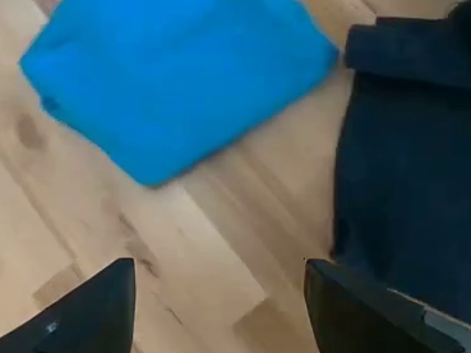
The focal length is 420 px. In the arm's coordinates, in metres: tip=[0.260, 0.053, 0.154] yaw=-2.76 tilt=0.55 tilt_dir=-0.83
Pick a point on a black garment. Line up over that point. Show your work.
Black garment: pixel (465, 159)
Where the gripper would land: (257, 271)
Gap right in the image ≈ 0.122 m
Gap up in the image ≈ 0.064 m
Image right, in the arm's axes = (cos(yaw), sin(yaw)) = (cos(-2.76), sin(-2.76)) = (-0.928, -0.372)
Image up, in the arm's axes = (-sin(yaw), cos(yaw)) = (0.372, -0.928)
Move = gap right × image right + gap up × image up = 0.122 × (-0.928, -0.372) + 0.064 × (0.372, -0.928) = (-0.089, -0.105) m
Goal = tip + move = (0.260, 0.053) + (-0.089, -0.105) = (0.171, -0.052) m
Length of the move = √((-0.089)² + (-0.105)²) = 0.138 m
Lined up already (within 0.02 m)? 0.138 ≥ 0.02, so no
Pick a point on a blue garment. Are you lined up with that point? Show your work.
Blue garment: pixel (170, 58)
Where the gripper would land: (257, 271)
Gap right in the image ≈ -0.057 m
Gap up in the image ≈ 0.149 m
Image right, in the arm's axes = (cos(yaw), sin(yaw)) = (cos(-2.76), sin(-2.76)) = (-0.928, -0.372)
Image up, in the arm's axes = (-sin(yaw), cos(yaw)) = (0.372, -0.928)
Move = gap right × image right + gap up × image up = -0.057 × (-0.928, -0.372) + 0.149 × (0.372, -0.928) = (0.108, -0.117) m
Goal = tip + move = (0.260, 0.053) + (0.108, -0.117) = (0.368, -0.064) m
Length of the move = √(0.108² + (-0.117)²) = 0.159 m
Lined up (within 0.02 m)? 0.159 ≥ 0.02, so no
